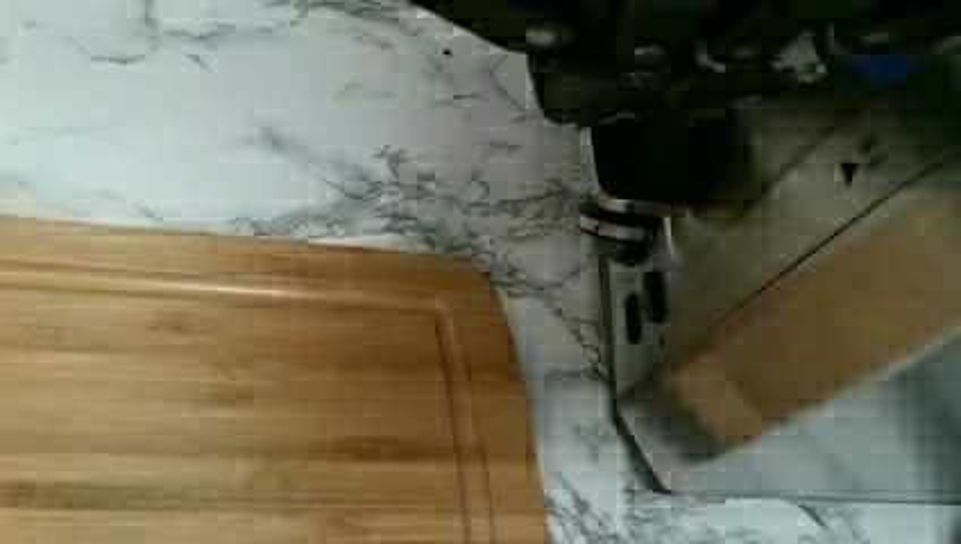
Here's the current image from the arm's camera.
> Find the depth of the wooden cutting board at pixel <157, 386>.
Approx. 20.6 centimeters.
